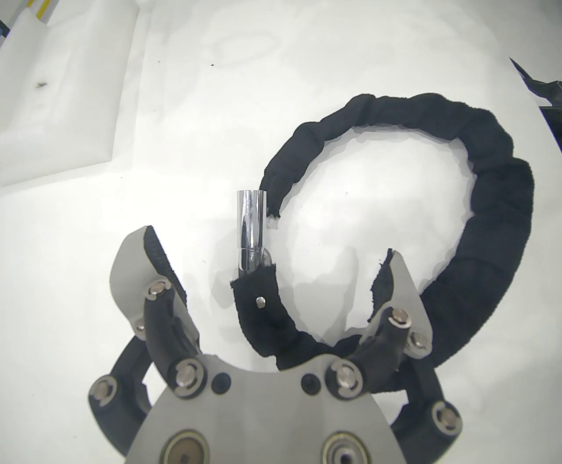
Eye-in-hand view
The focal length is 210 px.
Question: what is distance of the shiny metal cylinder near x=250, y=230 to the camera
Answer: That's 0.130m.

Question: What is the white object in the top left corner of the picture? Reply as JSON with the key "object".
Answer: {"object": "part of a white block or tray-like piece with a raised edge"}

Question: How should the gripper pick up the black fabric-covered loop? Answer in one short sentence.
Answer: Close the fingers around one section of the loop and lift slowly, since it may flex or swing.

Question: For this image, is pixel x=352, y=222 less than 0.06m away from the camera?
Answer: No

Question: Who's closer to the camera, pixel x=361, y=369 or pixel x=239, y=102?
Answer: Pixel x=361, y=369 sits closer.

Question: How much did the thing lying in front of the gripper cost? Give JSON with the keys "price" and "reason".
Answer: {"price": null, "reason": "The photo doesn't show what it cost, so I can't tell."}

Question: Quick one: pixel x=424, y=230 nearer the lens than pixel x=269, y=99?
Answer: Yes

